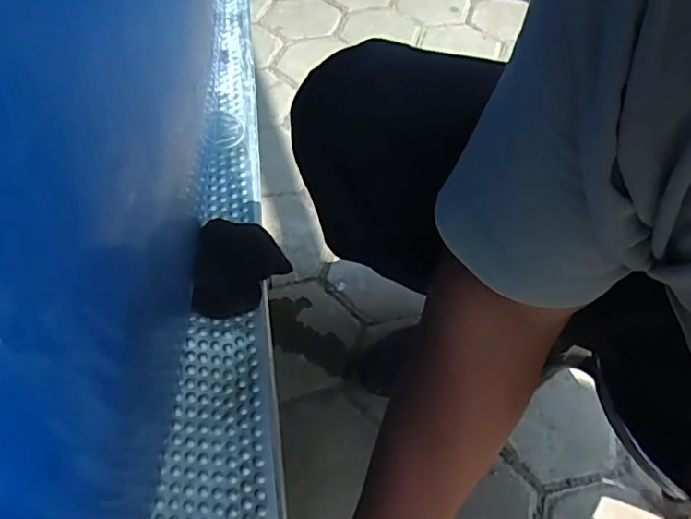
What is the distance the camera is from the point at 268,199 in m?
1.065

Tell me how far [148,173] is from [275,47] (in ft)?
2.196

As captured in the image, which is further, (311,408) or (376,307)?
(376,307)

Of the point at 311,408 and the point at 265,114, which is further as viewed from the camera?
the point at 265,114

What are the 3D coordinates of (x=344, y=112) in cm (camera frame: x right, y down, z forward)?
(-0.1, -13.4, 51.6)

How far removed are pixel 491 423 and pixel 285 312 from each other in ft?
1.795

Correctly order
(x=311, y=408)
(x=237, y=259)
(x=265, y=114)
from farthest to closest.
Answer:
(x=265, y=114)
(x=311, y=408)
(x=237, y=259)

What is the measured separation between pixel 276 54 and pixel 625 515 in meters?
1.151

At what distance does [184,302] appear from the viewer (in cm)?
70.4

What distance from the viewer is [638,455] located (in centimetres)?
56.5

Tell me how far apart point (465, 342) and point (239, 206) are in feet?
1.594

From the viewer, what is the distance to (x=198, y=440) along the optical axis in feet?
2.079

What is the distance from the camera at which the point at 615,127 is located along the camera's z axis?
23.5cm

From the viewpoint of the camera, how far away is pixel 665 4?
0.197m

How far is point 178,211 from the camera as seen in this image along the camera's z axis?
2.630ft

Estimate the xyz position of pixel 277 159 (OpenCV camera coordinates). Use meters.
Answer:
(-0.143, -0.210, 1.187)

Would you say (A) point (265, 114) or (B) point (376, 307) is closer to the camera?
(B) point (376, 307)

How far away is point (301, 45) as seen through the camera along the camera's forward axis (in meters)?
1.361

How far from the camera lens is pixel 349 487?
776mm

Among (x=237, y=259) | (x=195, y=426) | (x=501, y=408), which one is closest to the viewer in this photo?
(x=501, y=408)

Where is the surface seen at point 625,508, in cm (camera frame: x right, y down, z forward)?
(38.0, 33.8, 76.6)

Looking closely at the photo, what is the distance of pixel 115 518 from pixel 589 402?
654 millimetres

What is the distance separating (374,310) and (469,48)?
0.821 metres
